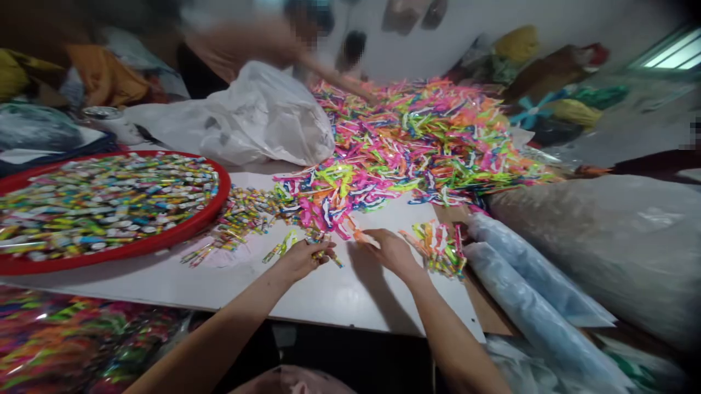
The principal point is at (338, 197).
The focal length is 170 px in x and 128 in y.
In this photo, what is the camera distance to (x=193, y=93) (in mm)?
933

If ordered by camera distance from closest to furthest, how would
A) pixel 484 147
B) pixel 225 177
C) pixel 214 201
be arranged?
pixel 214 201
pixel 225 177
pixel 484 147

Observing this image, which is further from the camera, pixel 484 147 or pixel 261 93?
pixel 484 147

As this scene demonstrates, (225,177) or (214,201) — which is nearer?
(214,201)

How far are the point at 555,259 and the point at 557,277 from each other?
3.63 inches

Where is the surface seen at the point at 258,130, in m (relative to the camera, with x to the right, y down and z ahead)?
(-0.267, -0.296, 0.573)

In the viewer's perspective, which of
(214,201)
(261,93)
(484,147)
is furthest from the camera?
(484,147)

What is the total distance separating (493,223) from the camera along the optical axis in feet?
1.64

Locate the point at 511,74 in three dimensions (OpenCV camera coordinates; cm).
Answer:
(159.5, -150.2, 157.2)

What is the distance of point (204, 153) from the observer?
0.61 meters

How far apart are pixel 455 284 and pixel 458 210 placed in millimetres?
369

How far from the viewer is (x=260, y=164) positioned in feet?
2.08

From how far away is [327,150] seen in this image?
69.0cm

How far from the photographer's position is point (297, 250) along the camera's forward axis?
327 mm

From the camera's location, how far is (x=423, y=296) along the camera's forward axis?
0.892ft

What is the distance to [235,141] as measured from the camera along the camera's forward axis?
1.595 ft

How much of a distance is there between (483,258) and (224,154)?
2.595ft

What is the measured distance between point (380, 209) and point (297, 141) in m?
0.41

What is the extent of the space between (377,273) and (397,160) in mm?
602

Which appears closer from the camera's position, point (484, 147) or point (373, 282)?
point (373, 282)

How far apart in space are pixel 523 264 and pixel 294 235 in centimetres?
56.8

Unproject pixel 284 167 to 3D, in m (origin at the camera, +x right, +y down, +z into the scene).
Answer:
(-0.209, -0.154, 0.657)

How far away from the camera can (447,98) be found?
81.1 centimetres
